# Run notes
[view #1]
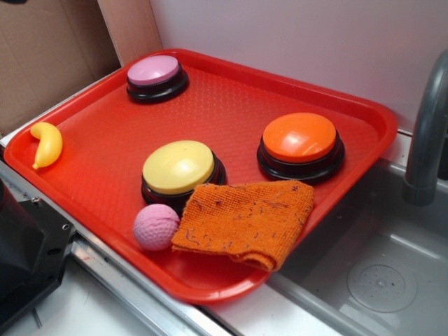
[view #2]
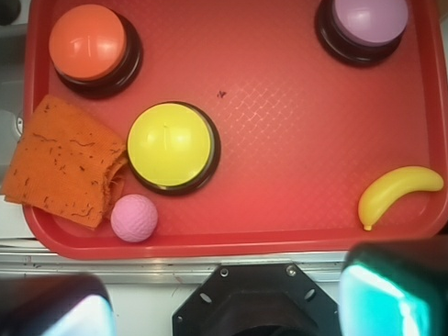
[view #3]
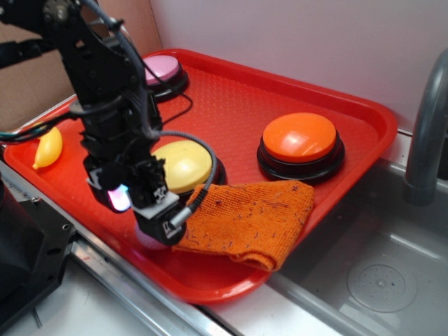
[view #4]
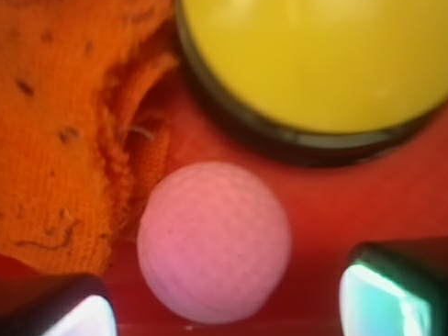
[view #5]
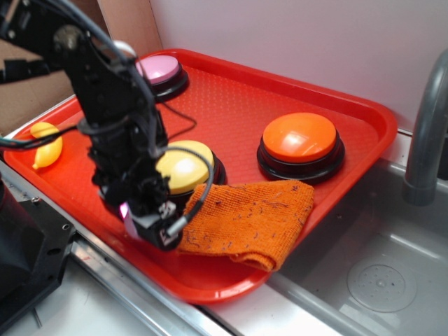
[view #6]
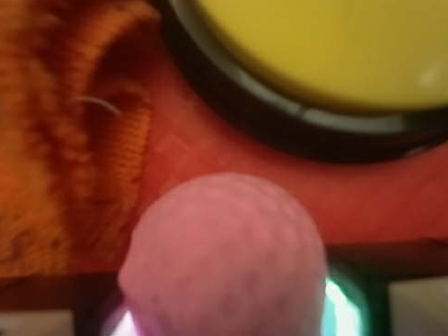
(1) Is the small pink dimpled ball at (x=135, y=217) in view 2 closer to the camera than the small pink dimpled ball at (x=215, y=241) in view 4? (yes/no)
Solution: no
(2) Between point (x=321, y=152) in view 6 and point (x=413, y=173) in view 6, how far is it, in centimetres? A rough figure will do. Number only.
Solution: 3
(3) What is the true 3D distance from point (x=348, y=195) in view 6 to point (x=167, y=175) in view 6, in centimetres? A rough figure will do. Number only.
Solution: 5
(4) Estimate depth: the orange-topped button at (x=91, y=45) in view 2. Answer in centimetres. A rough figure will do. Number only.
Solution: 26
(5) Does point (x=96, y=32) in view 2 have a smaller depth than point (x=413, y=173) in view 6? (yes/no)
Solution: no
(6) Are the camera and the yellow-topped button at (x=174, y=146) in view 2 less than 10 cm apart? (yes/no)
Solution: no
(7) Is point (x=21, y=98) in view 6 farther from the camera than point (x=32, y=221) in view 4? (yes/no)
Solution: no
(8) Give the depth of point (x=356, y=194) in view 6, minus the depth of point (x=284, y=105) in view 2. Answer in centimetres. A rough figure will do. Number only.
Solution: -22
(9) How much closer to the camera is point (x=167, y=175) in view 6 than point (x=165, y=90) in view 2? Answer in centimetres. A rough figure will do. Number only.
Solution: 22
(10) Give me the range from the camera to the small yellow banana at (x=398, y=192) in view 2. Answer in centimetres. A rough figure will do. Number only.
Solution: 26
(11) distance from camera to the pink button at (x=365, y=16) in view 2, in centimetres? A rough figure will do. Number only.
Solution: 26
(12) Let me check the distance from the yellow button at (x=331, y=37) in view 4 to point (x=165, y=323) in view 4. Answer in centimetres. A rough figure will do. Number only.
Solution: 9
